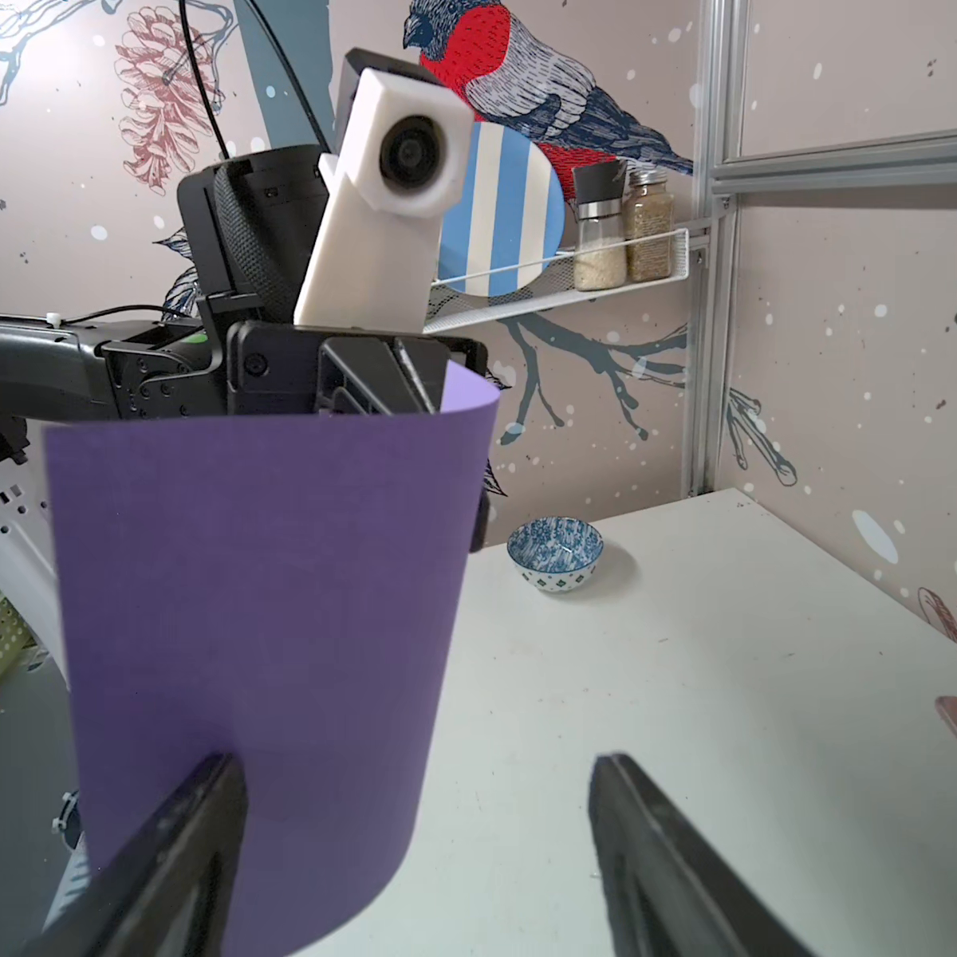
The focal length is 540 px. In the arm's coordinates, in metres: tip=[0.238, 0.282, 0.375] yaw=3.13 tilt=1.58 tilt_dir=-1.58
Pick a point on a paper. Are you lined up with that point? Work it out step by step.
Paper: pixel (264, 543)
Spot straight below the gripper: below the picture
Gap right in the picture ≈ -0.016 m
Gap up in the picture ≈ 0.000 m
Picture right, in the arm's axes = (cos(yaw), sin(yaw)) = (cos(3.13), sin(3.13)) = (-1.000, 0.012)
Picture up, in the arm's axes = (-sin(yaw), cos(yaw)) = (-0.012, -1.000)
Move = gap right × picture right + gap up × picture up = -0.016 × (-1.000, 0.012) + 0.000 × (-0.012, -1.000) = (0.016, 0.000) m
Target = tip + move = (0.238, 0.282) + (0.016, 0.000) = (0.254, 0.282) m
Length of the move = √(0.016² + 0.000²) = 0.016 m
Lined up (within 0.02 m)? 0.016 < 0.02, so yes
